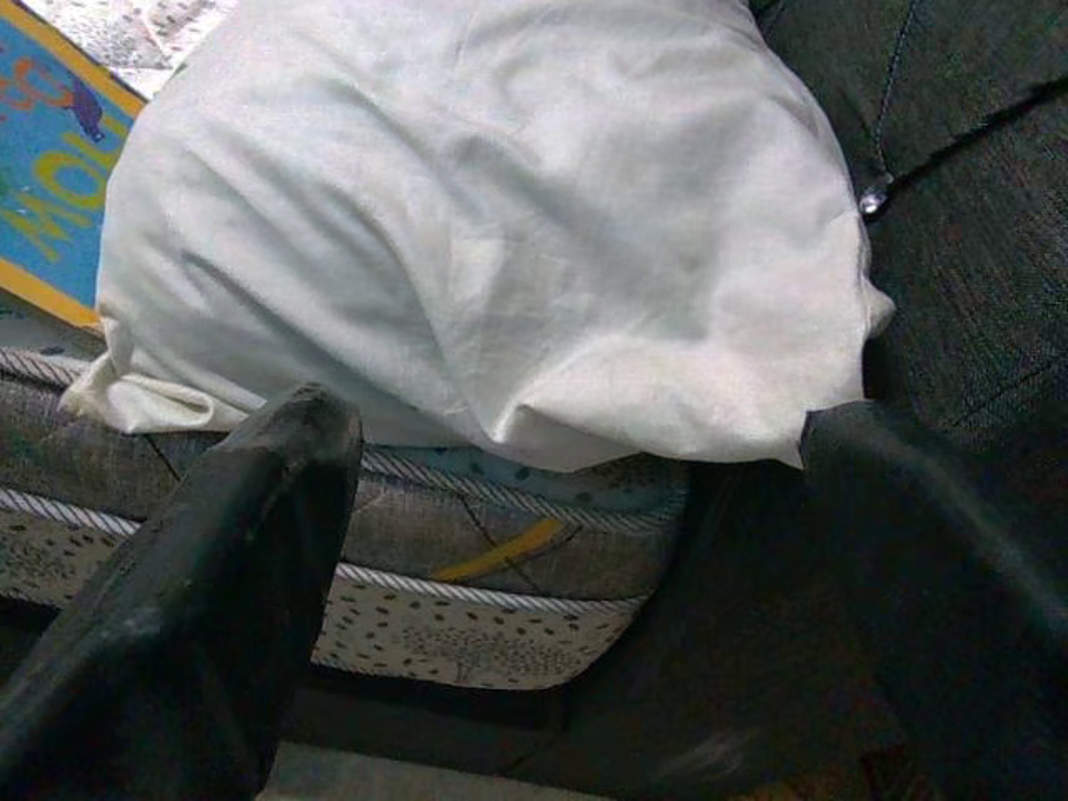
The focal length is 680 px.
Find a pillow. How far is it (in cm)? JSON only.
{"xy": [554, 232], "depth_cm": 24.6}
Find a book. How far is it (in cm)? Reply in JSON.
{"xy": [69, 115], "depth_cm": 33.2}
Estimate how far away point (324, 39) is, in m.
0.286
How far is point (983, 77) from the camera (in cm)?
24.4
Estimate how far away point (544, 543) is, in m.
0.337
